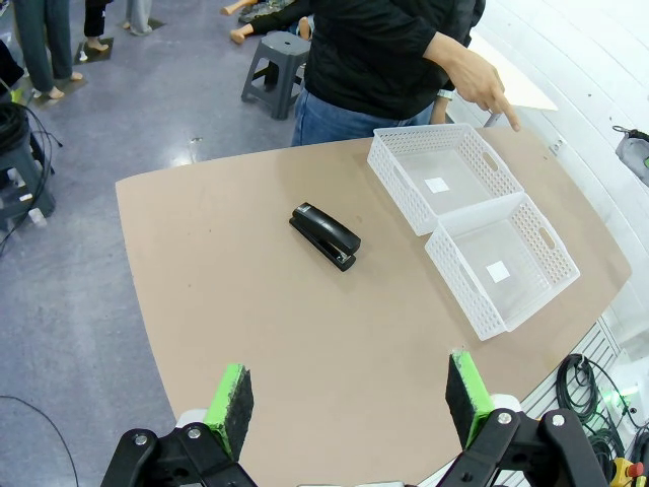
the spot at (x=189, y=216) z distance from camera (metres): 0.53
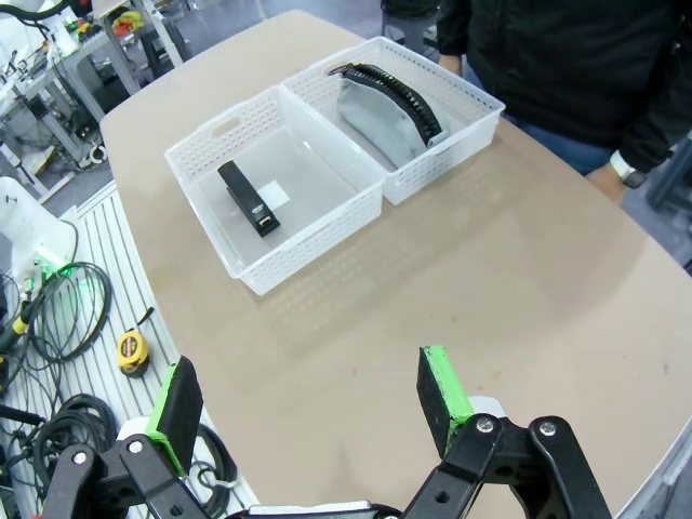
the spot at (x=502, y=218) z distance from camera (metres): 0.49
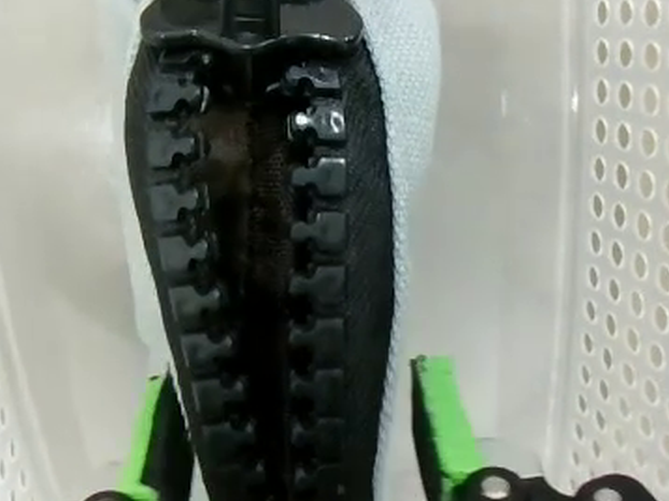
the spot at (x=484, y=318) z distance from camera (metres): 0.21
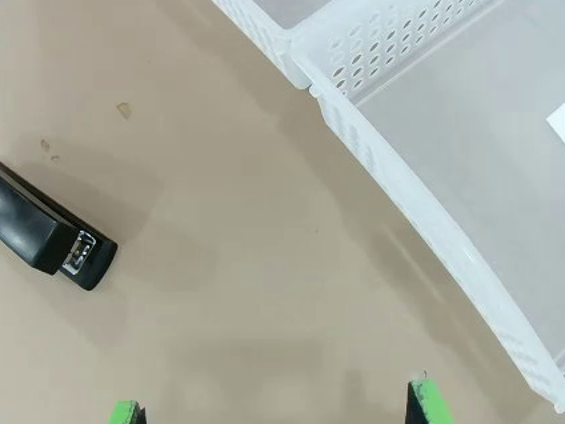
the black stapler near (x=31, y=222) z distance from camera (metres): 0.22
